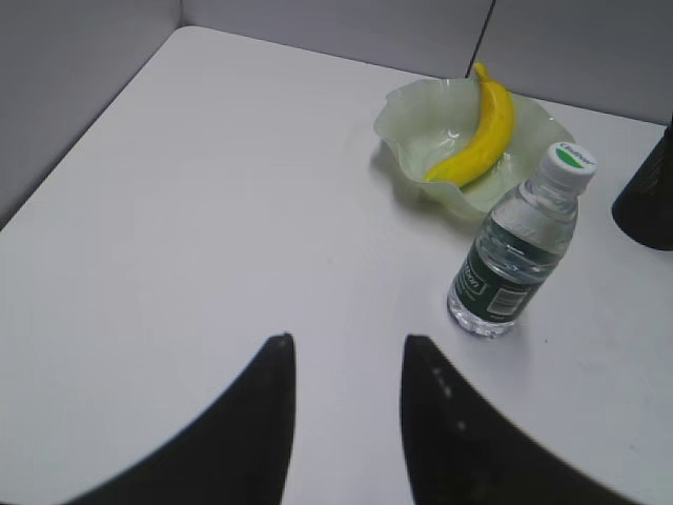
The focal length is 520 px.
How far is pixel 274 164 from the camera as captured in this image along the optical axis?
0.539 m

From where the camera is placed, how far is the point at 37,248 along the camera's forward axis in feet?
1.399

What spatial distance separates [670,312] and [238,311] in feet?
1.268

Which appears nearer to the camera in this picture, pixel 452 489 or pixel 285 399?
pixel 452 489

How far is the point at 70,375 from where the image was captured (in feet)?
1.177

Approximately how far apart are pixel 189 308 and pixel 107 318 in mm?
59

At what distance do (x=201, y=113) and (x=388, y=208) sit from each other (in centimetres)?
24.0

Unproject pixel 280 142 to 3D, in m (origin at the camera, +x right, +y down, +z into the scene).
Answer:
(-0.062, -0.098, 0.565)

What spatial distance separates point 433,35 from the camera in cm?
66.5

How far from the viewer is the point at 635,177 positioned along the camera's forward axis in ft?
1.747

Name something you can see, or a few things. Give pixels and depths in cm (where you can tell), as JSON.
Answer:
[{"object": "dark label", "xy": [495, 289], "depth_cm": 37.8}, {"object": "water bottle", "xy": [513, 257]}]

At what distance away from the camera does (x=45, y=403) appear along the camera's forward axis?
34.4 centimetres

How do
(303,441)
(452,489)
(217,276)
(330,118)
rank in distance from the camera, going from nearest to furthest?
(452,489)
(303,441)
(217,276)
(330,118)

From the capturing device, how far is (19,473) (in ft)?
1.028

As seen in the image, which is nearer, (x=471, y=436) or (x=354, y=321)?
(x=471, y=436)

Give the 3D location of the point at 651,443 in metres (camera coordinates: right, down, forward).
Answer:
(0.232, 0.155, 0.384)

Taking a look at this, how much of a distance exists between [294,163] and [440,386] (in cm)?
46.8

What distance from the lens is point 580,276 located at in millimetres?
490
